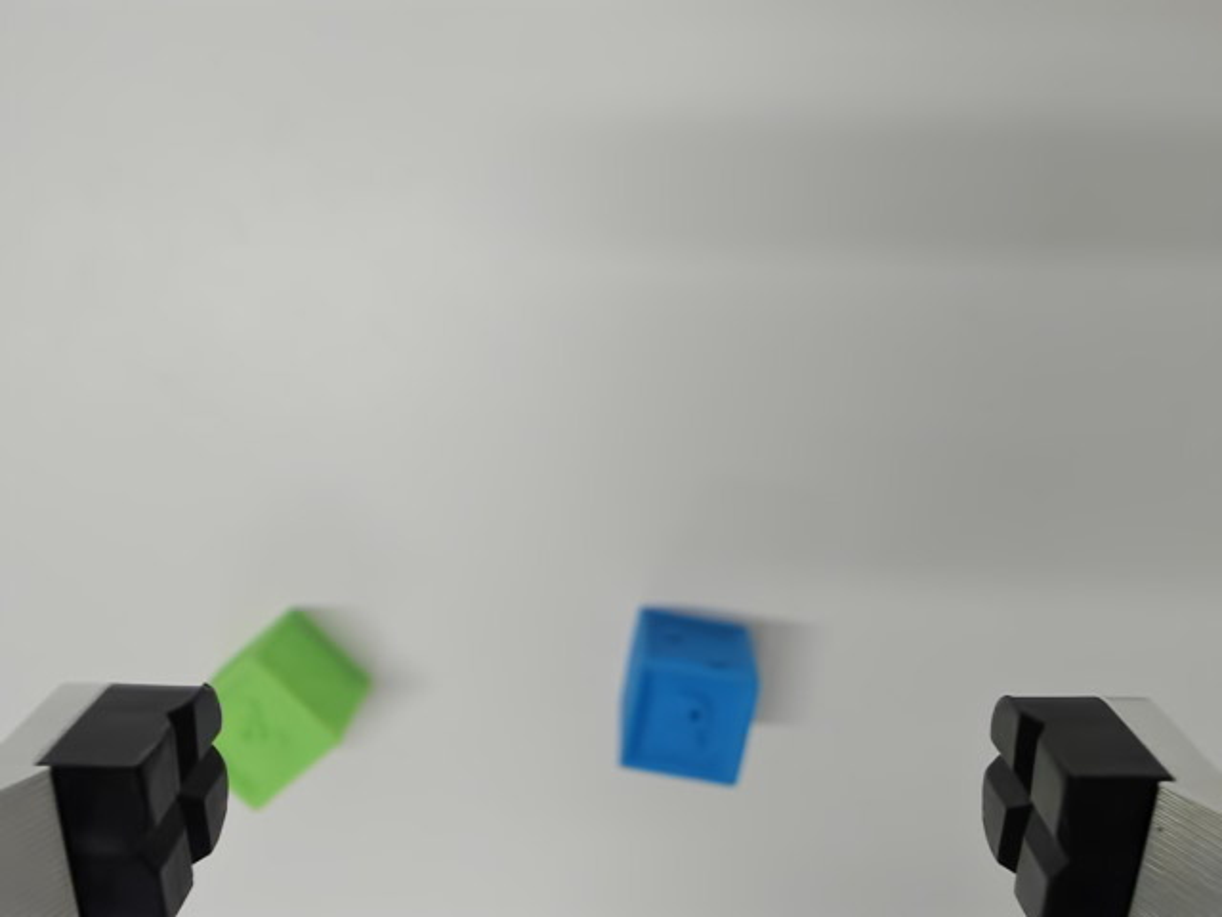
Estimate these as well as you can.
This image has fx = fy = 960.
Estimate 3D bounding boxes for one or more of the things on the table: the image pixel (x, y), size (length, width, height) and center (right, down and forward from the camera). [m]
- blue block: [690, 694], [0.056, 0.055, 0.053], [0.034, 0.105, 0.444] m
- green block: [291, 696], [0.059, 0.057, 0.053], [-0.155, 0.112, 0.454] m

